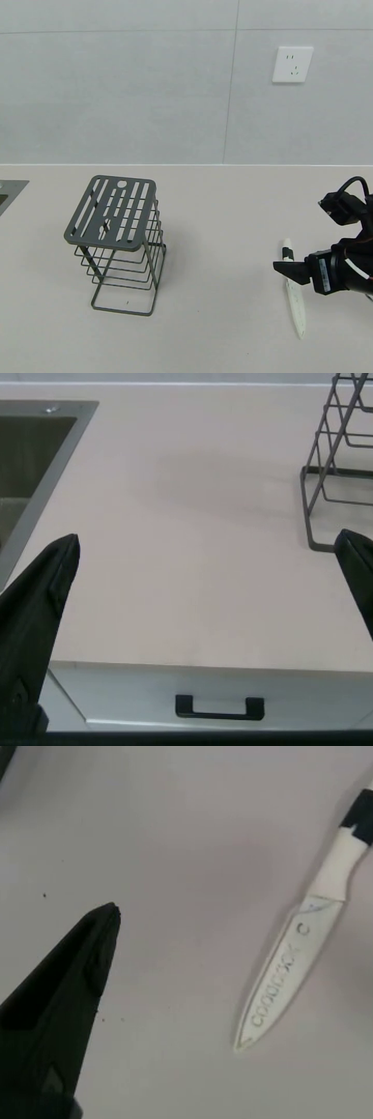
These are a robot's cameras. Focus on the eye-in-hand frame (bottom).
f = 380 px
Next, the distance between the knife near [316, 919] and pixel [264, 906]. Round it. roughly 3 cm
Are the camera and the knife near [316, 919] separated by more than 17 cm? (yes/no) yes
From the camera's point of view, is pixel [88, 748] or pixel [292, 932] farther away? pixel [88, 748]
